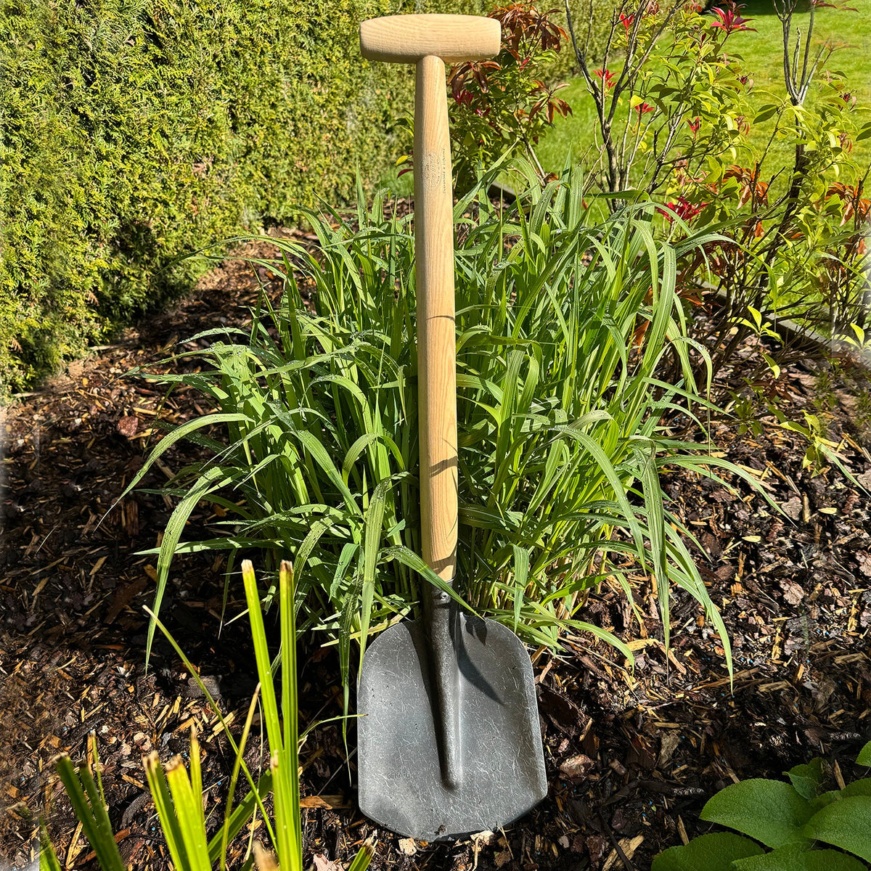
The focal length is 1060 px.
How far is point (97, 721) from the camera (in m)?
1.394
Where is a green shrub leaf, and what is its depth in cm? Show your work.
Position in the image: (761, 811)
Edges: (708, 801), (809, 819)
Size in the image = √((809 - 708)² + (819 - 801)²) = 103 px
True size ≈ 11.5 cm
Distance from the camera = focal length · true size / size in the image = 1060 · 11.5 / 103 = 118.3 cm
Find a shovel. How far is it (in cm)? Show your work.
Position in the image: (448, 655)
Edges: (430, 14), (448, 832)
Size in the image = √((448 - 430)² + (832 - 14)²) = 818 px
True size ≈ 100.1 cm
Distance from the camera = focal length · true size / size in the image = 1060 · 100.1 / 818 = 129.7 cm
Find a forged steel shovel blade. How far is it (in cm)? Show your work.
Position in the image: (479, 732)
Edges: (444, 837), (454, 605)
Size in the image = √((454 - 444)² + (837 - 605)²) = 232 px
True size ≈ 28.9 cm
Distance from the camera = focal length · true size / size in the image = 1060 · 28.9 / 232 = 132.0 cm
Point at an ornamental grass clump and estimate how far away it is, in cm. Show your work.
Position in the image: (513, 410)
Edges: (134, 484), (700, 353)
Size in the image = √((700 - 134)² + (484 - 353)²) = 581 px
True size ≈ 74.9 cm
Distance from the camera = focal length · true size / size in the image = 1060 · 74.9 / 581 = 136.7 cm
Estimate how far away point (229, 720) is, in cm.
139.9
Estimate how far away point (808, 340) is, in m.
1.741
